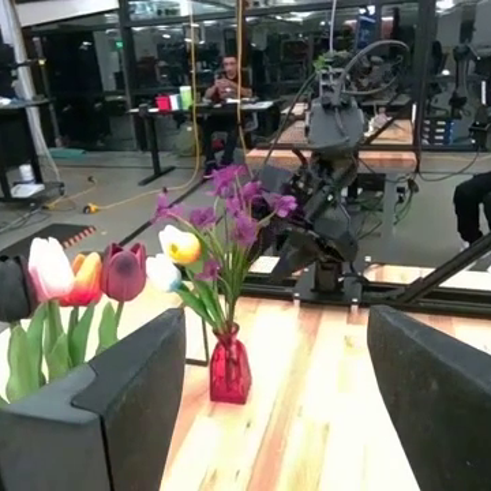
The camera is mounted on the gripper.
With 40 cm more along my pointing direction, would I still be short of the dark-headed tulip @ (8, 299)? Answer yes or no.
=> no
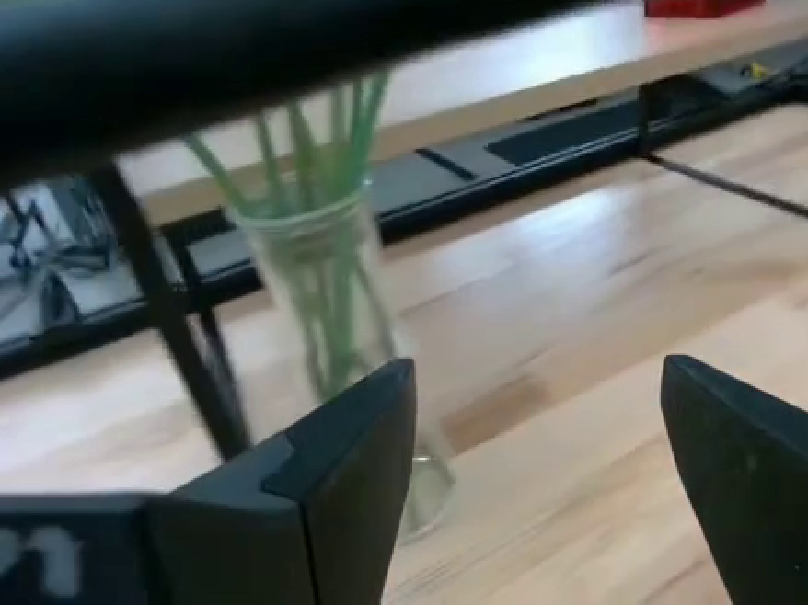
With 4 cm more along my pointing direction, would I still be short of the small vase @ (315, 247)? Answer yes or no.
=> yes
